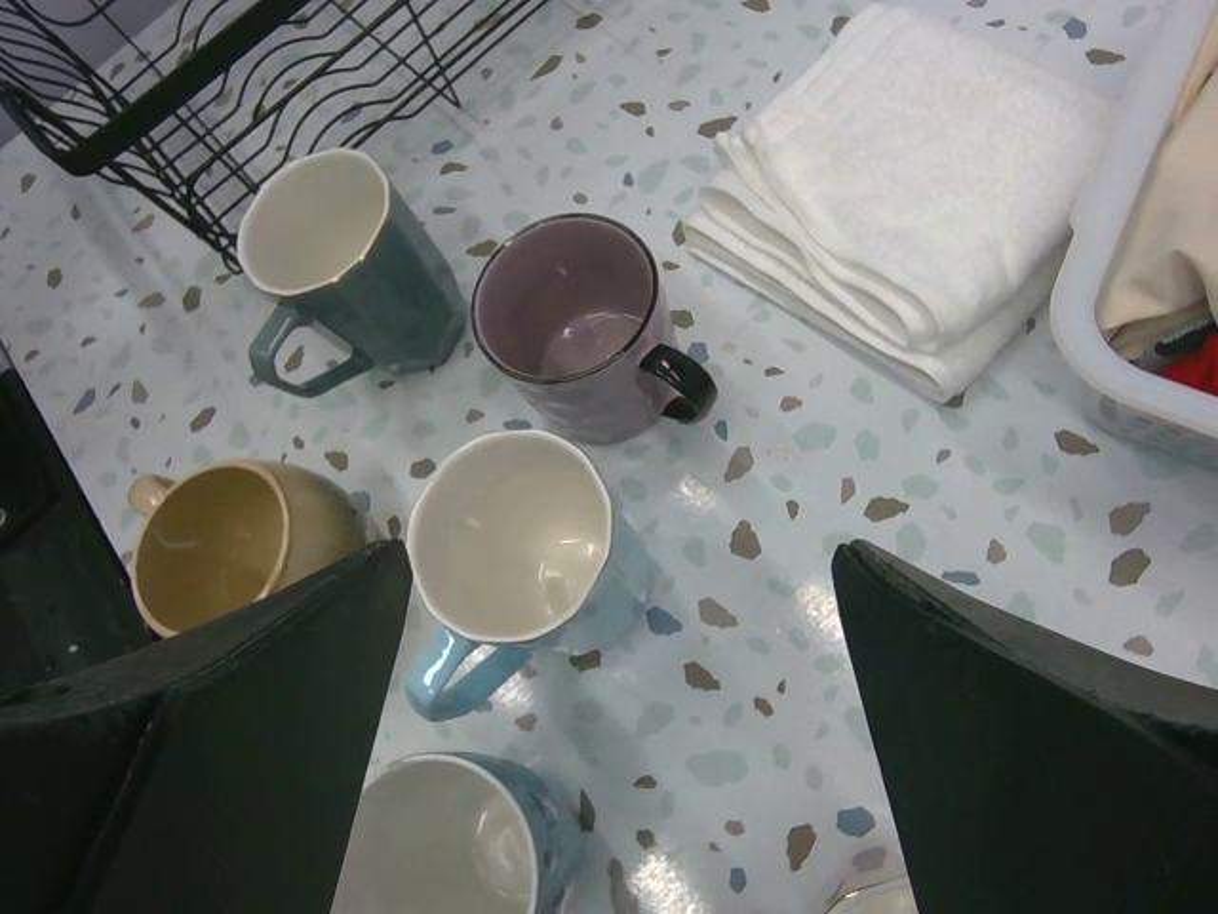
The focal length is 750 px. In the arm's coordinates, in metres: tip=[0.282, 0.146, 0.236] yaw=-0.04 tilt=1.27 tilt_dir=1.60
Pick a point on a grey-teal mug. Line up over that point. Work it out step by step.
Grey-teal mug: pixel (332, 242)
Going straight down, the gripper lands at: (730, 683)
Offset right in the image ≈ -0.187 m
Offset up in the image ≈ 0.218 m
Image right, in the arm's axes = (cos(yaw), sin(yaw)) = (cos(-0.04), sin(-0.04)) = (0.999, -0.040)
Image up, in the arm's axes = (-sin(yaw), cos(yaw)) = (0.040, 0.999)
Move = offset right × image right + offset up × image up = -0.187 × (0.999, -0.040) + 0.218 × (0.040, 0.999) = (-0.178, 0.225) m
New position = tip + move = (0.282, 0.146) + (-0.178, 0.225) = (0.104, 0.371) m
Length of the move = √((-0.178)² + 0.225²) = 0.287 m
Lined up before the move (within 0.02 m)? 0.287 ≥ 0.02, so no
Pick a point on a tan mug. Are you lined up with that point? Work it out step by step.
Tan mug: pixel (235, 532)
Going straight down, the gripper lands at: (730, 683)
Offset right in the image ≈ -0.245 m
Offset up in the image ≈ 0.075 m
Image right, in the arm's axes = (cos(yaw), sin(yaw)) = (cos(-0.04), sin(-0.04)) = (0.999, -0.040)
Image up, in the arm's axes = (-sin(yaw), cos(yaw)) = (0.040, 0.999)
Move = offset right × image right + offset up × image up = -0.245 × (0.999, -0.040) + 0.075 × (0.040, 0.999) = (-0.242, 0.085) m
New position = tip + move = (0.282, 0.146) + (-0.242, 0.085) = (0.040, 0.231) m
Length of the move = √((-0.242)² + 0.085²) = 0.256 m
Lined up (within 0.02 m)? 0.256 ≥ 0.02, so no
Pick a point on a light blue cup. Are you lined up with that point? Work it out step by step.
Light blue cup: pixel (501, 496)
Going straight down, the gripper lands at: (730, 683)
Offset right in the image ≈ -0.085 m
Offset up in the image ≈ 0.070 m
Image right, in the arm's axes = (cos(yaw), sin(yaw)) = (cos(-0.04), sin(-0.04)) = (0.999, -0.040)
Image up, in the arm's axes = (-sin(yaw), cos(yaw)) = (0.040, 0.999)
Move = offset right × image right + offset up × image up = -0.085 × (0.999, -0.040) + 0.070 × (0.040, 0.999) = (-0.082, 0.073) m
New position = tip + move = (0.282, 0.146) + (-0.082, 0.073) = (0.200, 0.219) m
Length of the move = √((-0.082)² + 0.073²) = 0.110 m
Lined up (within 0.02 m)? 0.110 ≥ 0.02, so no
